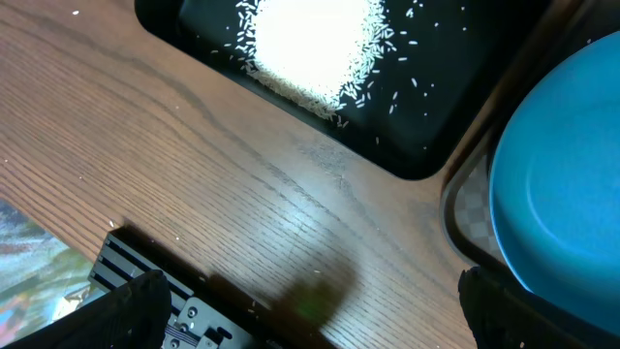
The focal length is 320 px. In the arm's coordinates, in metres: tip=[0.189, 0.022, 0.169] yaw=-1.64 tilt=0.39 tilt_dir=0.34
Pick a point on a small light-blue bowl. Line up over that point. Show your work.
Small light-blue bowl: at (554, 193)
Spot straight below the gripper: (345, 194)
Offset right in the picture ~ 0.161 m
Offset up in the picture ~ 0.008 m
Picture right, in the arm's axes = (cos(yaw), sin(yaw)) = (cos(-1.64), sin(-1.64)) = (-0.069, -0.998)
Picture up, in the arm's axes = (-sin(yaw), cos(yaw)) = (0.998, -0.069)
Move = offset right * picture right + offset up * picture up = 0.161 * (-0.069, -0.998) + 0.008 * (0.998, -0.069) = (-0.003, -0.161) m
Target = tip + move = (0.189, 0.022) + (-0.003, -0.161) = (0.186, -0.139) m
Length of the move = sqrt((-0.003)**2 + (-0.161)**2) = 0.161 m
Lined up already (within 0.02 m)? 0.161 >= 0.02, so no
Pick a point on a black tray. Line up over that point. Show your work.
Black tray: at (459, 58)
Spot straight below the gripper: (345, 194)
Offset right in the picture ~ 0.087 m
Offset up in the picture ~ 0.111 m
Picture right, in the arm's axes = (cos(yaw), sin(yaw)) = (cos(-1.64), sin(-1.64)) = (-0.069, -0.998)
Picture up, in the arm's axes = (-sin(yaw), cos(yaw)) = (0.998, -0.069)
Move = offset right * picture right + offset up * picture up = 0.087 * (-0.069, -0.998) + 0.111 * (0.998, -0.069) = (0.105, -0.094) m
Target = tip + move = (0.189, 0.022) + (0.105, -0.094) = (0.294, -0.072) m
Length of the move = sqrt(0.105**2 + (-0.094)**2) = 0.141 m
Lined up already (within 0.02 m)? 0.141 >= 0.02, so no
